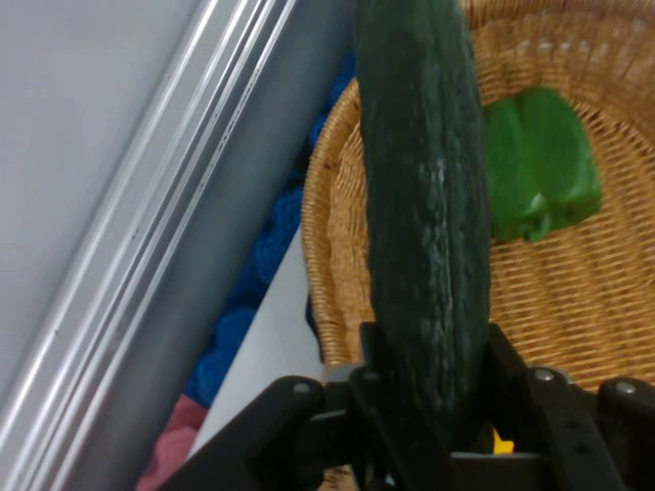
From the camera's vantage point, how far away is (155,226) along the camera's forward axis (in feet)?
1.595

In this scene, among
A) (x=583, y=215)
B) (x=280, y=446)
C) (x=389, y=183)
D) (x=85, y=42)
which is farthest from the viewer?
(x=85, y=42)

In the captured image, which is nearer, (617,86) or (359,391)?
(359,391)

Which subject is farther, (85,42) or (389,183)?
(85,42)

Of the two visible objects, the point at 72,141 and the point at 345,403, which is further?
the point at 72,141

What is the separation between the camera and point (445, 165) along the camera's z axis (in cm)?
14.4

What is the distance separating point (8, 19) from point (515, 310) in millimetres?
404

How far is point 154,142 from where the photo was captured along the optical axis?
488 millimetres

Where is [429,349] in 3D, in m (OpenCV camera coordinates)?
(0.024, 0.025, 0.145)

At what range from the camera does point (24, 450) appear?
1.594 feet

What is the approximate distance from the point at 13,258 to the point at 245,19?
0.850 ft

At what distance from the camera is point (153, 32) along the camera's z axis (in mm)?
494

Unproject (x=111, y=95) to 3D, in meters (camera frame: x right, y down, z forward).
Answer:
(-0.171, -0.118, 0.493)

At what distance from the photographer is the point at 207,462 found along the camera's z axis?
0.105 m

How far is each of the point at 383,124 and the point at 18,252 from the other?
42.6cm

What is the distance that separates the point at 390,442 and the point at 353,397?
25 mm

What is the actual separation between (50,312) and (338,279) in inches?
9.49

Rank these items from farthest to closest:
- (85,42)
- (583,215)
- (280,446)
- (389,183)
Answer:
(85,42), (583,215), (389,183), (280,446)

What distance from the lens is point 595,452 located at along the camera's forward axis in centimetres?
10.1

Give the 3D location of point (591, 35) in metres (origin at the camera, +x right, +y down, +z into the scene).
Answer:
(0.163, -0.131, 0.389)

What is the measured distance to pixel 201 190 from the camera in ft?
1.644

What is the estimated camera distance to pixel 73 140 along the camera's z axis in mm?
489

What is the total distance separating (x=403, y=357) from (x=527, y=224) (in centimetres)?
23.8
